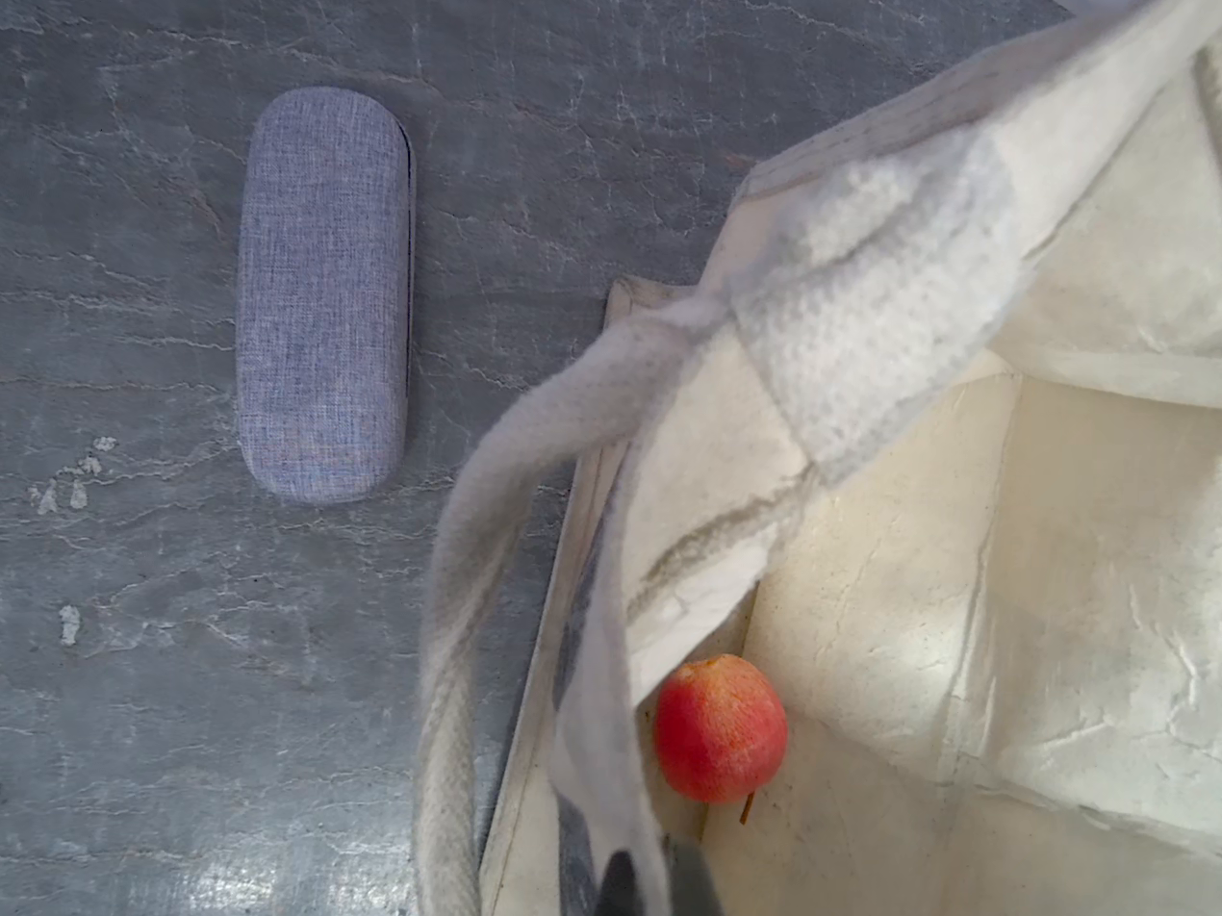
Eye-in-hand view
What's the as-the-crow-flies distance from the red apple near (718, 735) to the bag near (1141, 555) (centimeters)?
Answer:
17.3
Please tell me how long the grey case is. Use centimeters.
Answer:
15.9
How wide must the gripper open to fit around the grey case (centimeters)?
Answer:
6.5
